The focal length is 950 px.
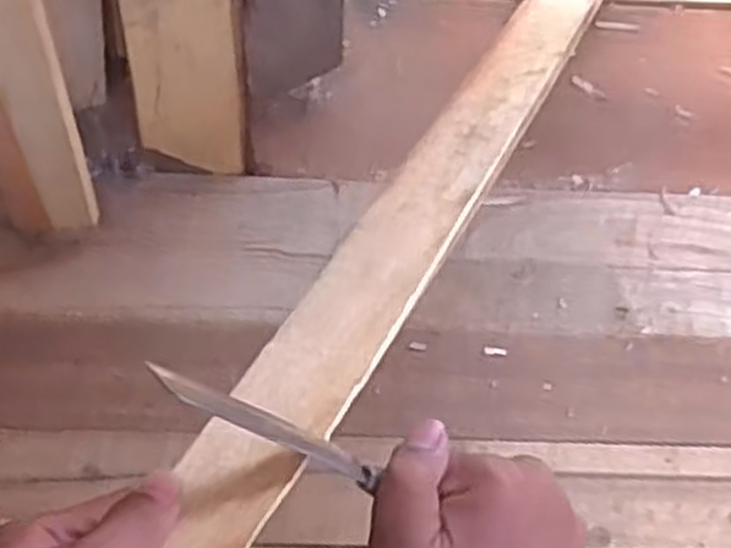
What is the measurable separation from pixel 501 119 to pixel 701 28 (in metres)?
0.35

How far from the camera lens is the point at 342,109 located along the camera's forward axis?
754 mm

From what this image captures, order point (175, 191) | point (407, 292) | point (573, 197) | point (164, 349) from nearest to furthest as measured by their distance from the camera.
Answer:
point (407, 292) < point (164, 349) < point (175, 191) < point (573, 197)

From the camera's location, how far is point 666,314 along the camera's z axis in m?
0.72

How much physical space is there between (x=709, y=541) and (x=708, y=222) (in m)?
0.25

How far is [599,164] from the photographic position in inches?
30.95

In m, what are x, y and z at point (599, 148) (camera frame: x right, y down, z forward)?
(0.179, -0.099, 0.793)

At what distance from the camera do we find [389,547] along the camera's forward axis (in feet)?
1.28

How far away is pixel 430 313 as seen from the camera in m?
0.67

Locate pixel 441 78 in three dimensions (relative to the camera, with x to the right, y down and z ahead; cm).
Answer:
(5.7, -15.7, 78.8)

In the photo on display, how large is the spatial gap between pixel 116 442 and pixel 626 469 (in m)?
0.33

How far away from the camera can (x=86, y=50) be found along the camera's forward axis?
66.7 cm

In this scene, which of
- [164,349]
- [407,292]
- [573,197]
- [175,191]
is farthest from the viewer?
[573,197]

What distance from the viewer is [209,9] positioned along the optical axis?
0.61 m

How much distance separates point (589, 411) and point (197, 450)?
35.3cm

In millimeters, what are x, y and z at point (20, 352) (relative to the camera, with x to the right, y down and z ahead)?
(-225, 52, 592)

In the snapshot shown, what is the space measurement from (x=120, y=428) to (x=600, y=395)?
321mm

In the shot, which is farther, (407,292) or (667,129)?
(667,129)

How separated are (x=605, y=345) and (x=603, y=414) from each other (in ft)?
0.17

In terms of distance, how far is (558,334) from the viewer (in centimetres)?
68.9

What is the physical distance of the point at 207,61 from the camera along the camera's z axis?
2.083 feet

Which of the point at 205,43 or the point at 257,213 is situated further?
the point at 257,213

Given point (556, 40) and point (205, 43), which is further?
point (556, 40)
